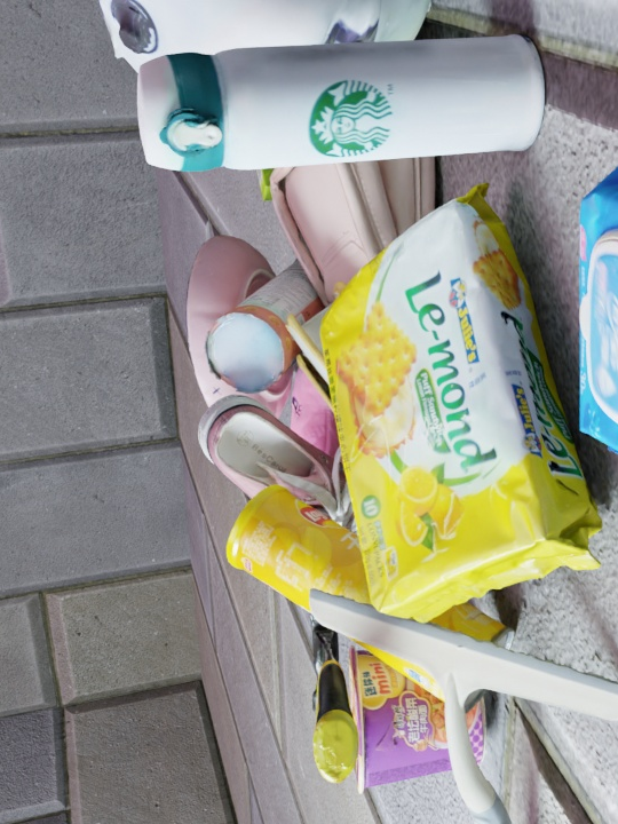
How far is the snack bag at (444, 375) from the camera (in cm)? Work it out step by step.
Edges: (418, 220), (529, 580)
Actual size across the line of sight: about 23.4 cm
Size in the image = sqrt((529 - 418)^2 + (580 - 220)^2) = 377 px
Focal length: about 1050 px
Depth = focal length * actual size / size in the image = 1050 * 23.4 / 377 = 65.2 cm
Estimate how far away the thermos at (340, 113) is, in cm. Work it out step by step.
Edges: (138, 115), (545, 95)
Actual size across the line of sight: about 22.8 cm
Size in the image = sqrt((545 - 138)^2 + (115 - 95)^2) = 407 px
Depth = focal length * actual size / size in the image = 1050 * 22.8 / 407 = 58.8 cm
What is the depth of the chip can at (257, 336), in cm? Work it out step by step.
Edges: (212, 372), (316, 291)
Actual size across the line of sight: about 11.6 cm
Size in the image = sqrt((316 - 212)^2 + (372 - 291)^2) = 132 px
Depth = focal length * actual size / size in the image = 1050 * 11.6 / 132 = 92.3 cm
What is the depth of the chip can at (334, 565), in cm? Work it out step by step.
Edges: (257, 493), (495, 641)
Actual size across the line of sight: about 20.5 cm
Size in the image = sqrt((495 - 257)^2 + (641 - 493)^2) = 280 px
Depth = focal length * actual size / size in the image = 1050 * 20.5 / 280 = 76.9 cm
